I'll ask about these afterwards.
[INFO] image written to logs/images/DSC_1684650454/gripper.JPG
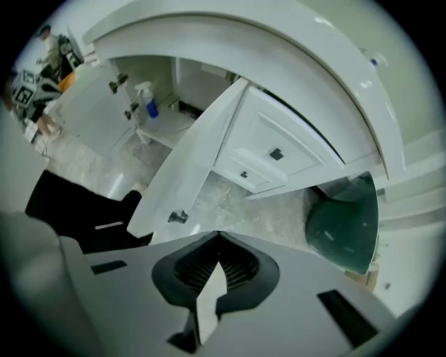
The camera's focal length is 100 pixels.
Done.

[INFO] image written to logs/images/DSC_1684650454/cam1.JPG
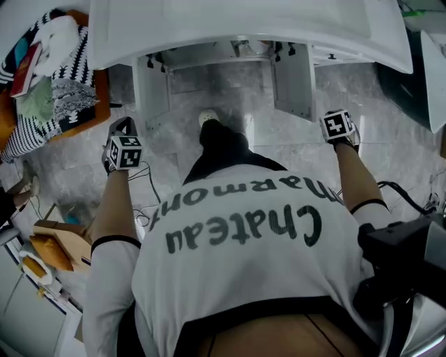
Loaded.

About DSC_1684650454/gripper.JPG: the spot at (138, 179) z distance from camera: 66.8cm
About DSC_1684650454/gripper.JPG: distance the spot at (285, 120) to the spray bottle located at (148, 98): 65.3cm
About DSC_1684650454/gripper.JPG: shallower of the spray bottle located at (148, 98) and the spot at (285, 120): the spot at (285, 120)
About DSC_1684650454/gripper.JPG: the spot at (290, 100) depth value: 13.8cm
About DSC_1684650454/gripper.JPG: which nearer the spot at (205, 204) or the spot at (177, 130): the spot at (177, 130)
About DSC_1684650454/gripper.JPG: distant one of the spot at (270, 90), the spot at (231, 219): the spot at (231, 219)
